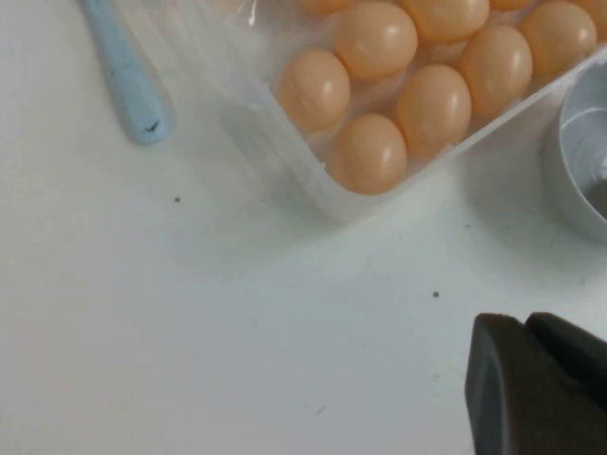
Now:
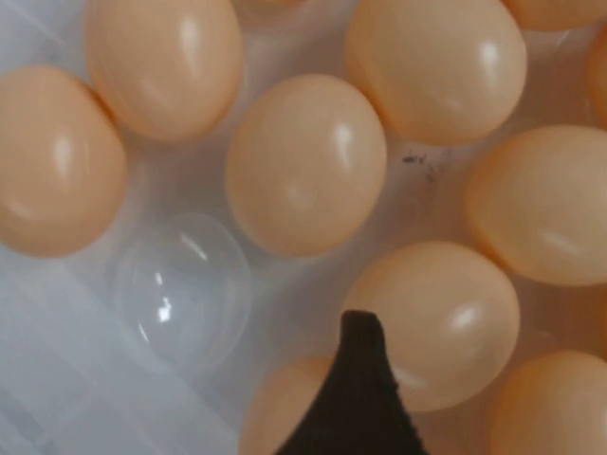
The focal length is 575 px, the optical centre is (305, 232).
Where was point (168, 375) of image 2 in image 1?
[243, 83]
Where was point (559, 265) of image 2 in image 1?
[454, 15]
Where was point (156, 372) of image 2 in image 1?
[236, 82]
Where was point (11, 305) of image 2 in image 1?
[160, 41]
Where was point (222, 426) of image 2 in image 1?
[266, 117]
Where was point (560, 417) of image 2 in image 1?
[445, 80]
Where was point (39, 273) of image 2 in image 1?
[180, 28]
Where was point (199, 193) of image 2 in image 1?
out of view
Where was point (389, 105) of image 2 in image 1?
out of view
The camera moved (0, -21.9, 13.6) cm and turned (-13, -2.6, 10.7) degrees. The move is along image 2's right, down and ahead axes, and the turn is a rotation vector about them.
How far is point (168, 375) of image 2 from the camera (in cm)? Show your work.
In image 1: (243, 83)
Lens distortion: small
Corrected for the turn = (243, 83) rotated by (13, 2.6, -10.7) degrees = (223, -52)
Parallax in y = -52 - 375 = -427 px
Pixels from centre = -52 - 232 = -284 px
Depth = (focal length * move down - pixels from centre * move ahead) / parallax = (575 * (-21.9) - (-284) * 13.6) / (-427) = (-12592.5 - (-3862.4)) / (-427) = -8730.1 / (-427) = 20.4 cm
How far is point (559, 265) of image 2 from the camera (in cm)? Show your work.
In image 1: (454, 15)
Lens distortion: small
Corrected for the turn = (454, 15) rotated by (13, 2.6, -10.7) degrees = (441, -186)
Parallax in y = -186 - 265 = -451 px
Pixels from centre = -186 - 232 = -418 px
Depth = (focal length * move down - pixels from centre * move ahead) / parallax = (575 * (-21.9) - (-418) * 13.6) / (-451) = (-12592.5 - (-5684.8)) / (-451) = -6907.7 / (-451) = 15.3 cm
